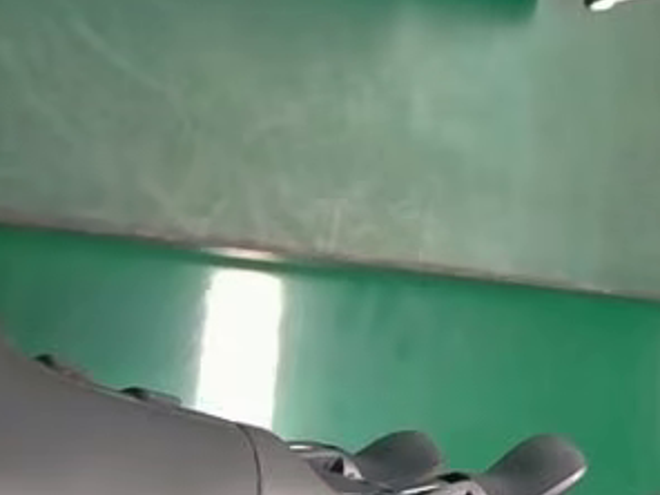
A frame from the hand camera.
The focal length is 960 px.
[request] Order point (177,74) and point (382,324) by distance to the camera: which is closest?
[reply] Point (177,74).
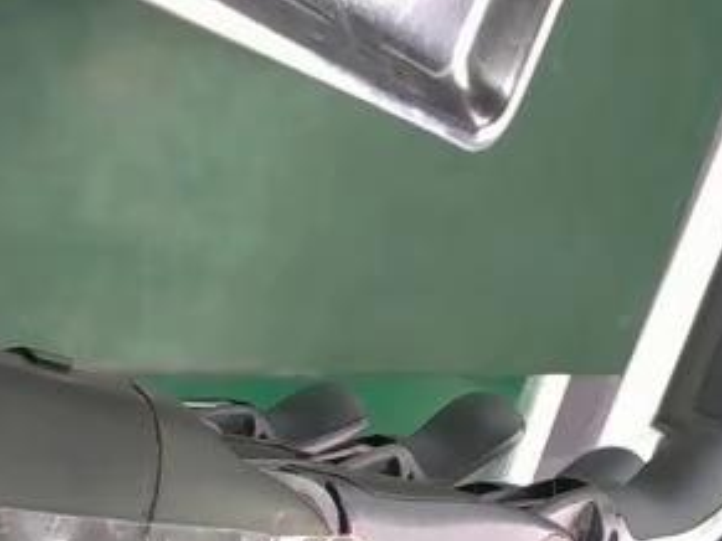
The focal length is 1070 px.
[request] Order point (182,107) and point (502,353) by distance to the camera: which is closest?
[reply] Point (182,107).
